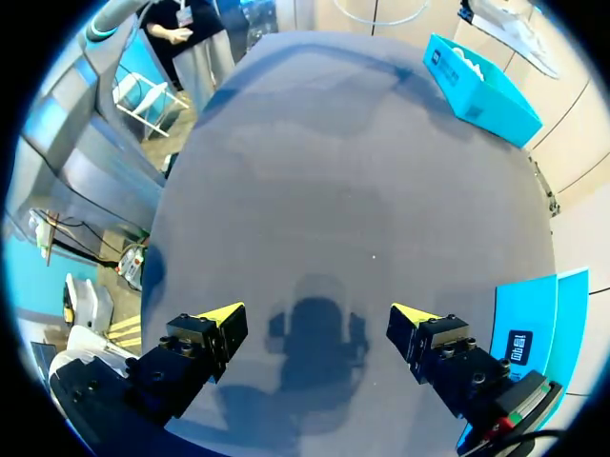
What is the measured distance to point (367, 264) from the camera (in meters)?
0.27

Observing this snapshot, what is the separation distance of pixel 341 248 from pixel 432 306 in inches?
6.33

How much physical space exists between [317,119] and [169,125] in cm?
214.0

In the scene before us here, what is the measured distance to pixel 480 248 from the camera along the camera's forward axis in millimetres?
266

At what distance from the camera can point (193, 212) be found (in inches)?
11.62

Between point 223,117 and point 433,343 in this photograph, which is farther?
point 223,117

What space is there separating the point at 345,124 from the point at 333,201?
0.17m

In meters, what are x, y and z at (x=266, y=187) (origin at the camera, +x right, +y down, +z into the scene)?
(-0.083, -0.075, 0.303)

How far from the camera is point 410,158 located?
0.32 meters

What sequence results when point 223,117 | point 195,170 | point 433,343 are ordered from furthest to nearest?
point 223,117
point 195,170
point 433,343

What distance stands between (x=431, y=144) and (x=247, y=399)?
555mm

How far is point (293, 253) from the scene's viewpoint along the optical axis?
0.27m

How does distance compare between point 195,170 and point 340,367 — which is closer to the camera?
point 340,367

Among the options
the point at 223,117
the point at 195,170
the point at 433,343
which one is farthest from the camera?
the point at 223,117

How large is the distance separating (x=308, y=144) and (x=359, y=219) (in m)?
0.16

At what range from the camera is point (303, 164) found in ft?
1.03

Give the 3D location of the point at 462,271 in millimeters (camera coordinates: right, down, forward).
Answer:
(230, 60, 257)

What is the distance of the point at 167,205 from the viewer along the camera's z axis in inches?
11.87

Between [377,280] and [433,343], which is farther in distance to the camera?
[377,280]

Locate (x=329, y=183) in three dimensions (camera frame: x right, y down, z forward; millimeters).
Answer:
(16, -79, 303)

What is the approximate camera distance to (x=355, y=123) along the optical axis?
0.34 meters

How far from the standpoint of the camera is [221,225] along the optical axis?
0.29 meters

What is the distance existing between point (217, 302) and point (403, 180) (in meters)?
0.35
